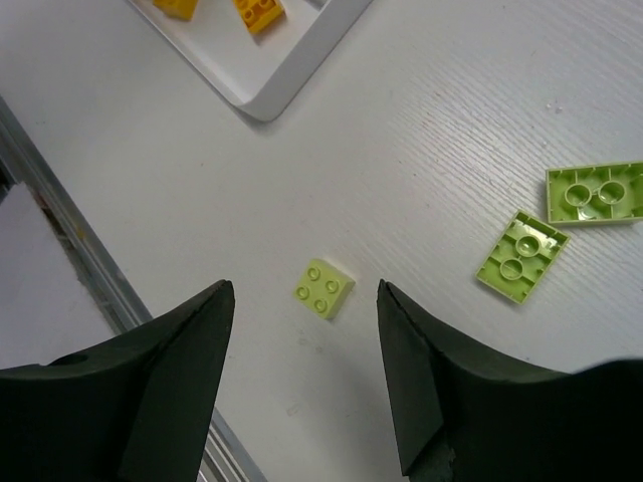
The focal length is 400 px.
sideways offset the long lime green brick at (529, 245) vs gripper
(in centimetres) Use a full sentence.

The TCP must translate sideways to align with the long lime green brick at (529, 245), by 12.8 centimeters right.

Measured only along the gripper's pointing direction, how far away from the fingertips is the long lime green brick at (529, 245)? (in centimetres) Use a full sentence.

The axial distance from the jaws to the long lime green brick at (529, 245) is 6.5 centimeters.

